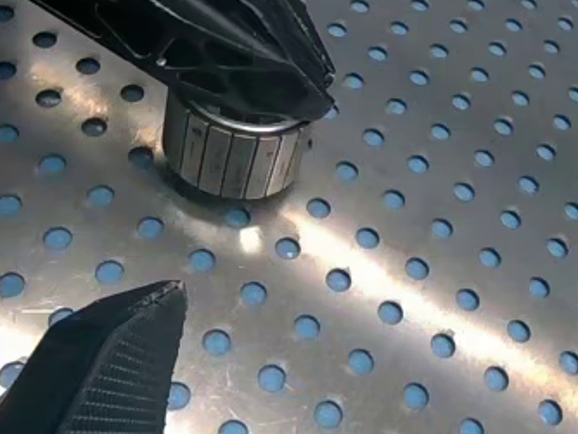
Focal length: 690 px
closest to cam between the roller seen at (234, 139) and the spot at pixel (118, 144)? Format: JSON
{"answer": "roller seen at (234, 139)"}
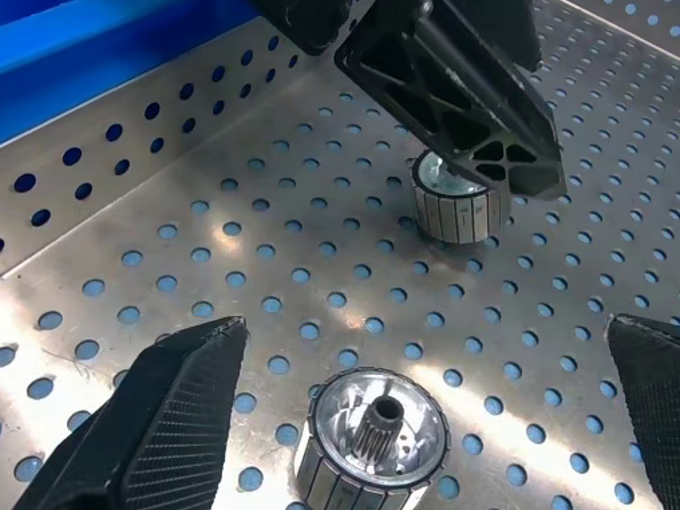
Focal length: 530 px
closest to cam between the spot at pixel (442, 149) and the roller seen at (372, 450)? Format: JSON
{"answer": "roller seen at (372, 450)"}
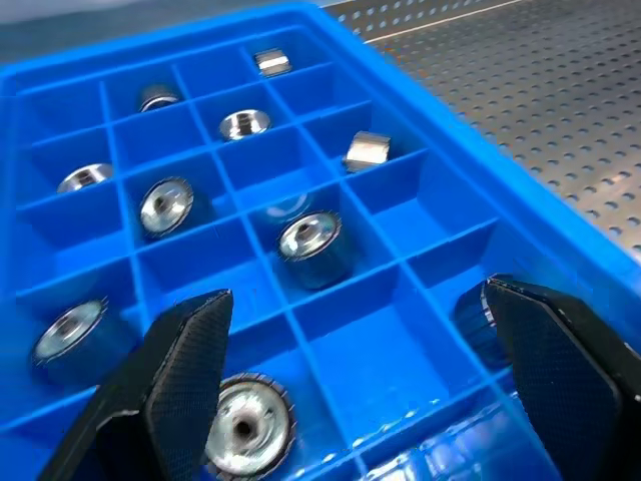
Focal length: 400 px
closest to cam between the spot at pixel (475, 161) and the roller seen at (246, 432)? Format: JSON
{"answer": "roller seen at (246, 432)"}
